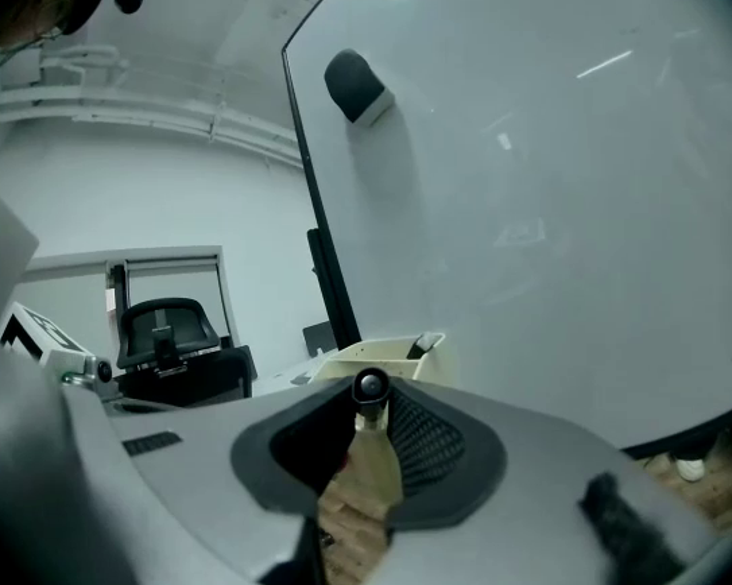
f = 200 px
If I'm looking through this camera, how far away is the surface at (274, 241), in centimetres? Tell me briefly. The surface at (274, 241) is at a depth of 179.6 centimetres.
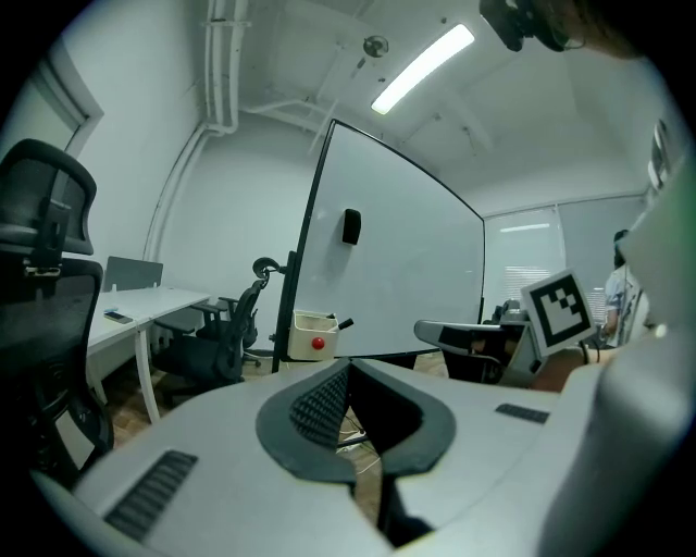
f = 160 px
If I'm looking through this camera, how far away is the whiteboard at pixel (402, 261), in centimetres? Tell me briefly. The whiteboard at pixel (402, 261) is at a depth of 62.5 centimetres.
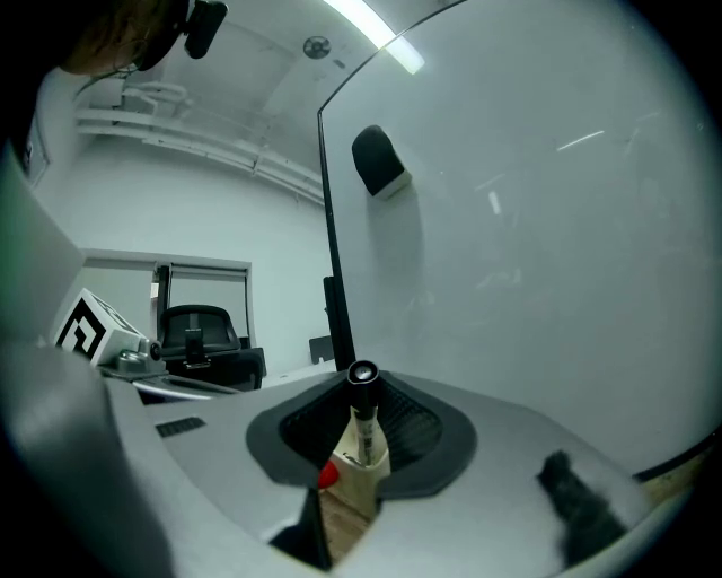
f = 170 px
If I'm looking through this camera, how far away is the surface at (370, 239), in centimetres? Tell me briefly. The surface at (370, 239) is at a depth of 22.6 centimetres.
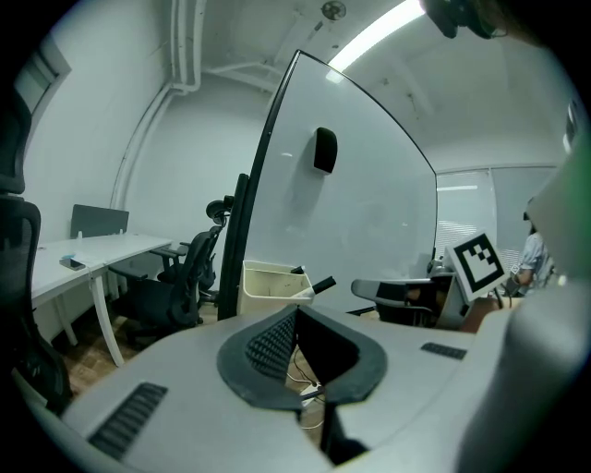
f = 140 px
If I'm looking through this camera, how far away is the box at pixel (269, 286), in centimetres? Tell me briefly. The box at pixel (269, 286) is at a depth of 24.1 centimetres.
